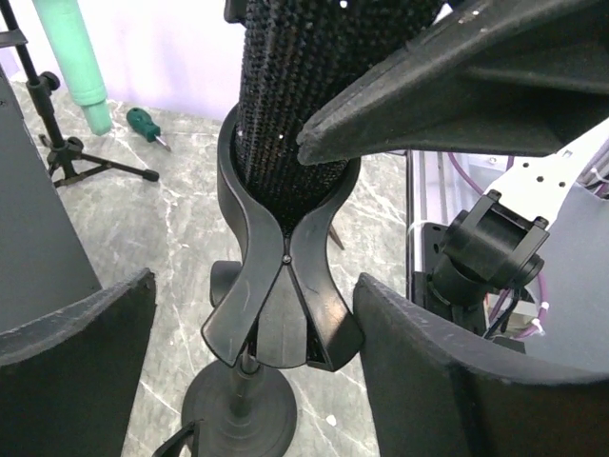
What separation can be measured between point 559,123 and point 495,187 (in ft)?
1.023

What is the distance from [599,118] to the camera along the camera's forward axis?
11.1 cm

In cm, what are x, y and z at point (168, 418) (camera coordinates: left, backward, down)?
(13.0, -38.0, 18.2)

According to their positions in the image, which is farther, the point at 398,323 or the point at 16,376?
the point at 398,323

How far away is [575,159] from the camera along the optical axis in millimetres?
380

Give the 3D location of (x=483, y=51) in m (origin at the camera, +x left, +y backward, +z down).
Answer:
(-0.034, -0.081, -0.034)

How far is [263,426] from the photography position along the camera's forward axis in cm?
37.6

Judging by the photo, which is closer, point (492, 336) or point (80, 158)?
point (492, 336)

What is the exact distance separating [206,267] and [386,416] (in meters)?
0.408

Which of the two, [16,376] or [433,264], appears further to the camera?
[433,264]

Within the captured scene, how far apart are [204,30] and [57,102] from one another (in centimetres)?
27.8

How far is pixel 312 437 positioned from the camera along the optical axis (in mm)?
391

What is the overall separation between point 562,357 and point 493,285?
0.517 ft

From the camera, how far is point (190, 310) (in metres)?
0.453

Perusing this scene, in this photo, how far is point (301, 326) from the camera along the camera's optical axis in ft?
0.405

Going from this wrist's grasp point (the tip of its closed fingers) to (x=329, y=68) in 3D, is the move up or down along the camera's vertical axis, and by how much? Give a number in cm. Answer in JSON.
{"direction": "up", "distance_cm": 5.2}

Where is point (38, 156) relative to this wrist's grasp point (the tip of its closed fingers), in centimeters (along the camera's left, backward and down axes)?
(15.1, -9.9, -6.4)

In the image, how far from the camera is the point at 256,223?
0.128 meters

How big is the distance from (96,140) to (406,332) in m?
0.636

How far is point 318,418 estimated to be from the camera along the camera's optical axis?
40.3 centimetres

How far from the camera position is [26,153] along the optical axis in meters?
0.242

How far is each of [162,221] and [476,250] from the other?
1.220ft

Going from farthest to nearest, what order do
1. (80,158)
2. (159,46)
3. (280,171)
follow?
(159,46) → (80,158) → (280,171)

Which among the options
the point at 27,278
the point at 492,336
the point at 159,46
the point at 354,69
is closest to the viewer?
the point at 354,69

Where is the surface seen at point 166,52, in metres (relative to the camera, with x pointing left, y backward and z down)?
(0.221, -0.643, -0.282)

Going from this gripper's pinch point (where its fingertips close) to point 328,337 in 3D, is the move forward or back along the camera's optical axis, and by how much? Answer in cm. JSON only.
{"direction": "back", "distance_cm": 2.6}

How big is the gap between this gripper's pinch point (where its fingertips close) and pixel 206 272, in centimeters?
35.6
